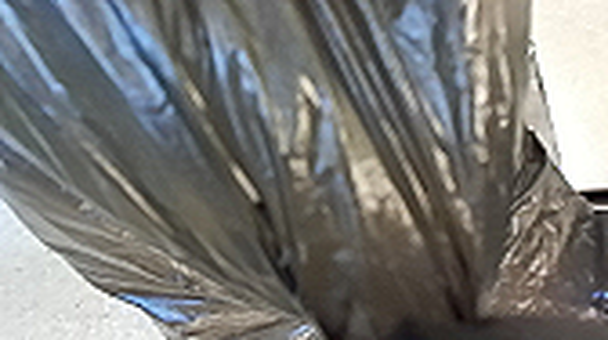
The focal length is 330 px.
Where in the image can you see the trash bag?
[316, 182]

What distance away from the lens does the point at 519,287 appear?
0.127m

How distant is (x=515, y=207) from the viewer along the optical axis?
124 mm

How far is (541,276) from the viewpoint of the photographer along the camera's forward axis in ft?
0.426

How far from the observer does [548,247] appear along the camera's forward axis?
0.427 ft

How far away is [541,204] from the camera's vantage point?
13.0 centimetres

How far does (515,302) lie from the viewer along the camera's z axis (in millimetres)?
125
